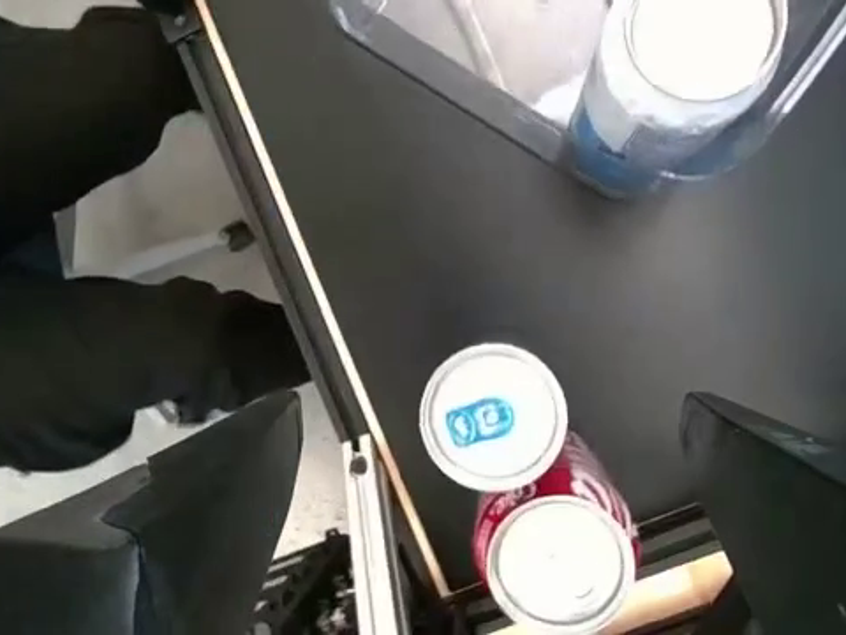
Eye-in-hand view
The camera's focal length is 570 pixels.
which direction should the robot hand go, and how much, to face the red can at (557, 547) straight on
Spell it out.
three centimetres right; nine centimetres down
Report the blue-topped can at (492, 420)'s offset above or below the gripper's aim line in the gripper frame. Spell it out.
five centimetres down
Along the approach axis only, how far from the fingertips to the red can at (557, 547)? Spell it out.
seven centimetres
